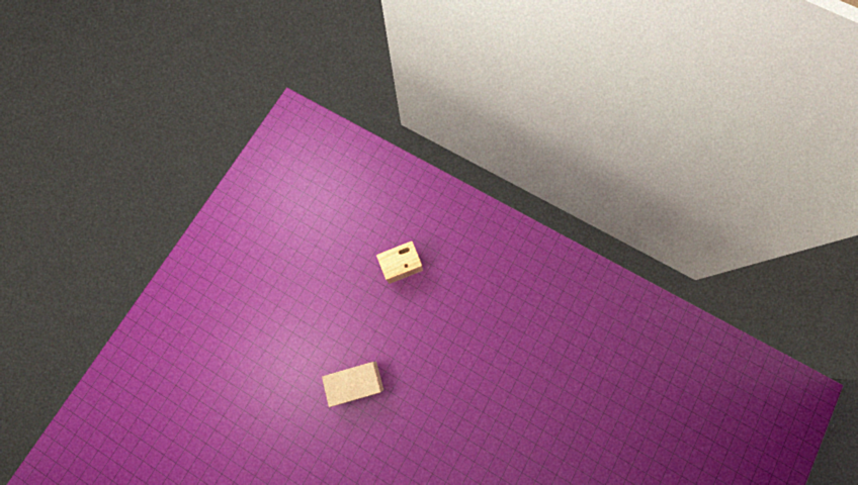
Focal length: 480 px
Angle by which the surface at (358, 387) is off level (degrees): 0°
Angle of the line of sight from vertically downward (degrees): 13°
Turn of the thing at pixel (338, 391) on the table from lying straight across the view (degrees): 16°
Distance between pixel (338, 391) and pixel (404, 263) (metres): 0.218 m
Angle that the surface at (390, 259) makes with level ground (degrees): 0°
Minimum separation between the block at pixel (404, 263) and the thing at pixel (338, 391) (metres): 0.127 m
